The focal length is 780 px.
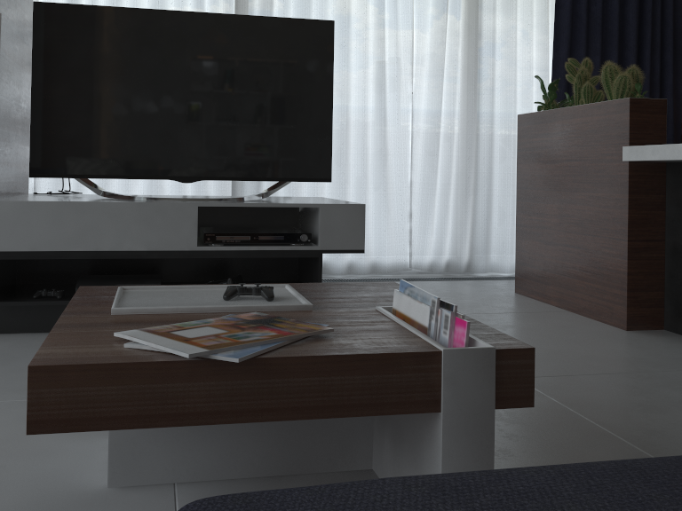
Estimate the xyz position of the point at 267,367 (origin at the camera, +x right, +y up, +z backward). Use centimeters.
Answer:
(-11, -17, -124)

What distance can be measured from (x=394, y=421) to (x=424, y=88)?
357 cm

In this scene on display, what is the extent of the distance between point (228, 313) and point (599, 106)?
2391 mm

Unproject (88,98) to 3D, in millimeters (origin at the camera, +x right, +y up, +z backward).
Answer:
(-1020, 633, -3112)

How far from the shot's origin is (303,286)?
1.99m

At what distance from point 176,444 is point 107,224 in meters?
1.55

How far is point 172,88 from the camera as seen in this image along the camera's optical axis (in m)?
3.18

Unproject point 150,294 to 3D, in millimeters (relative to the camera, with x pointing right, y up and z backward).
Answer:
(-432, -86, -1801)

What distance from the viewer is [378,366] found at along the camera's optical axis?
1283 mm

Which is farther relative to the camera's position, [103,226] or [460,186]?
[460,186]

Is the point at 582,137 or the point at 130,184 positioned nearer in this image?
the point at 582,137

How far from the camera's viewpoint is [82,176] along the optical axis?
3.14 meters

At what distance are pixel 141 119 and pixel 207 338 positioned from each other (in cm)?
208

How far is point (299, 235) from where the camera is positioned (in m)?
3.17

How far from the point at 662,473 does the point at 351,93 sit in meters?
4.05

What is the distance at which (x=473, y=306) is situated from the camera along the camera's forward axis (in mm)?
3823

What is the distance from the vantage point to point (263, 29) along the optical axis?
324 cm

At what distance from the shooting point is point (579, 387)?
7.91 ft

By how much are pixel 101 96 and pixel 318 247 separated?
107cm

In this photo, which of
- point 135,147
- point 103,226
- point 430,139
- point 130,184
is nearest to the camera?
point 103,226

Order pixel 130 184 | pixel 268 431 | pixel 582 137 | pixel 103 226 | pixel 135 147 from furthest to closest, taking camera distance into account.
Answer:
pixel 130 184, pixel 582 137, pixel 135 147, pixel 103 226, pixel 268 431

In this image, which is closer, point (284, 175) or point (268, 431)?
point (268, 431)

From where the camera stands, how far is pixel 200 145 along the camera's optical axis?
10.6 feet
